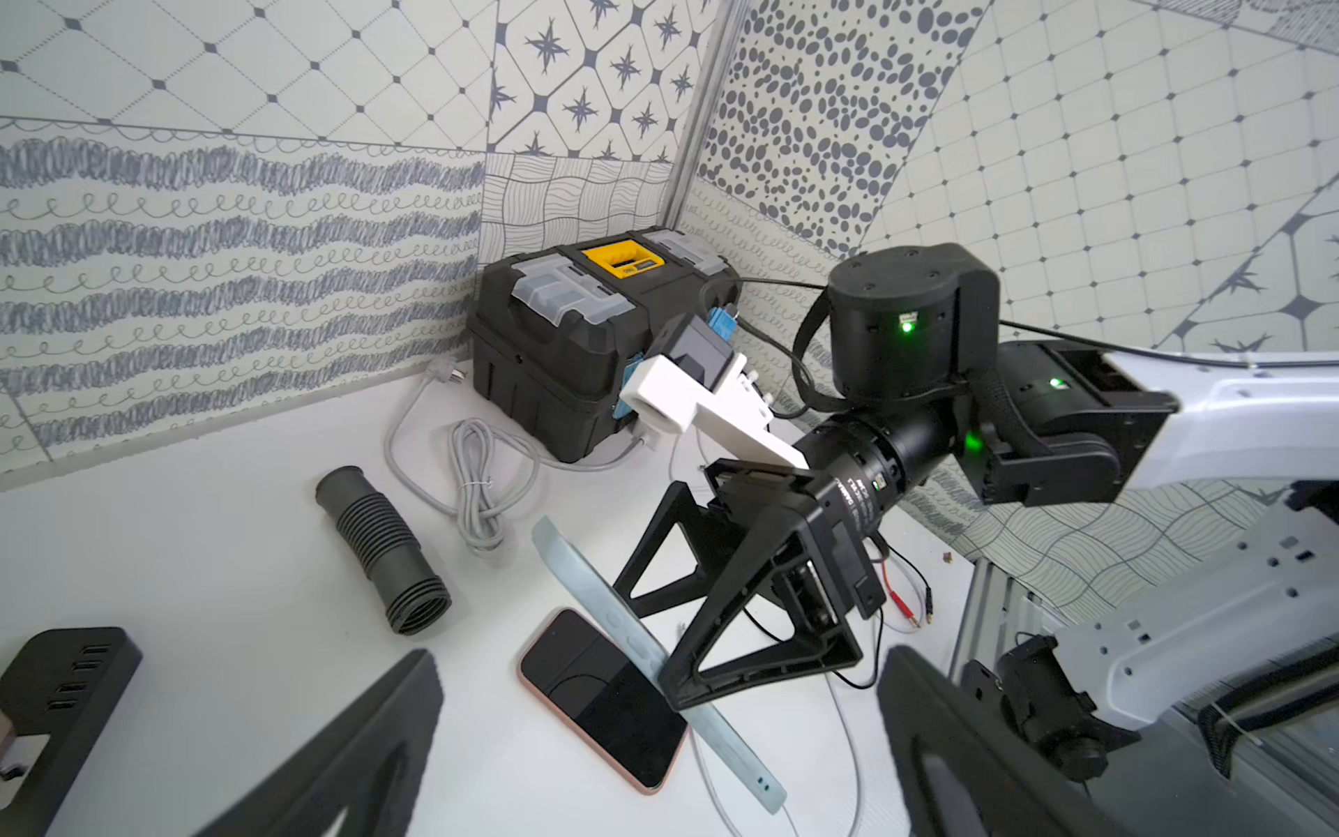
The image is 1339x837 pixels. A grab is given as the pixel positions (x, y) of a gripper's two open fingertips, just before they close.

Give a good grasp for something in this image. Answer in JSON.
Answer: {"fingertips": [[344, 569], [417, 533]]}

